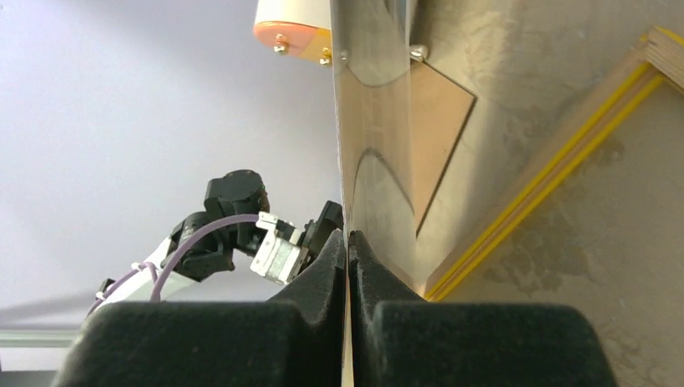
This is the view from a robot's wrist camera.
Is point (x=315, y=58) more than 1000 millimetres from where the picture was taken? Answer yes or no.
no
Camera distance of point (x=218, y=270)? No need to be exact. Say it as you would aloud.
four hundred sixty-five millimetres
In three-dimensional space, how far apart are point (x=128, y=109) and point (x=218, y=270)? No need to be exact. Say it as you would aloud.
four hundred eighty-five millimetres
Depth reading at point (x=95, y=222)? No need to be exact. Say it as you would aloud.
eight hundred thirty-four millimetres
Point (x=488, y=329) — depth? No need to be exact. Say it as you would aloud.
thirty-two millimetres
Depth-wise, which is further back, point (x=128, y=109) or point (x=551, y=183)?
point (x=128, y=109)
